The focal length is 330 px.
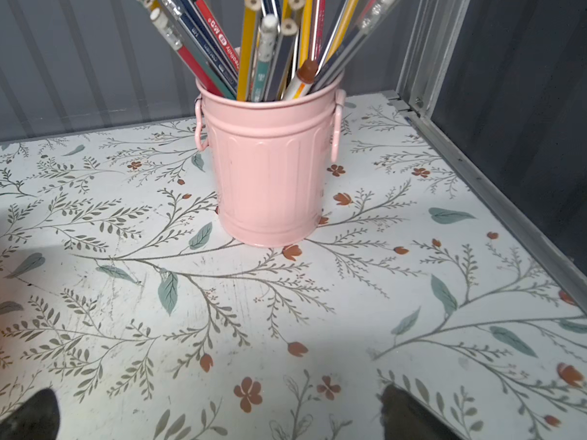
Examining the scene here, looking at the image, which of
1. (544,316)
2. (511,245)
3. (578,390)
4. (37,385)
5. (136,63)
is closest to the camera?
(37,385)

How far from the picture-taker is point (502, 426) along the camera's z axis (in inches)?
7.53

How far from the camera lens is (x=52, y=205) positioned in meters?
0.284

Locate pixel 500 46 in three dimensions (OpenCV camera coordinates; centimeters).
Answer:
(19.6, -15.9, 37.4)

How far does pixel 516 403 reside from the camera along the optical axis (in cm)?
20.0

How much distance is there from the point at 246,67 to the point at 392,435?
5.80 inches

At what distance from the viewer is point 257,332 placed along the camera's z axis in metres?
0.213

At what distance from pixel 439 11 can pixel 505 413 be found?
39.6 centimetres

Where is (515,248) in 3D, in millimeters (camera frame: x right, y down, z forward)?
(153, 19, 275)

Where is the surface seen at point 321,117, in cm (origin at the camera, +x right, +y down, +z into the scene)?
(1.5, -5.8, 20.6)

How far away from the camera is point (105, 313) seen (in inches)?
8.36

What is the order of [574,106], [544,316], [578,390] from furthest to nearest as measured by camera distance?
[574,106] → [544,316] → [578,390]

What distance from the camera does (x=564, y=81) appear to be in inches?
12.58

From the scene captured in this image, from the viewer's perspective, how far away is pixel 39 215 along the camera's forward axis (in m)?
0.274

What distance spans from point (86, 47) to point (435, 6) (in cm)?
41.4

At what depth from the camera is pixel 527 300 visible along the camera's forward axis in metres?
0.245

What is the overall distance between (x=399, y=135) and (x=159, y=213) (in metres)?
0.260

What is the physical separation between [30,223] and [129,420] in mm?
210

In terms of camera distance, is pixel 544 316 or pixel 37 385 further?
pixel 544 316

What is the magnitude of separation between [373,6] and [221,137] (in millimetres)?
103

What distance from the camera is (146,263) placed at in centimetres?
24.4

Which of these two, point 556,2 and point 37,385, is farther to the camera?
point 556,2

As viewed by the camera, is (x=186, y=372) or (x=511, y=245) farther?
(x=511, y=245)
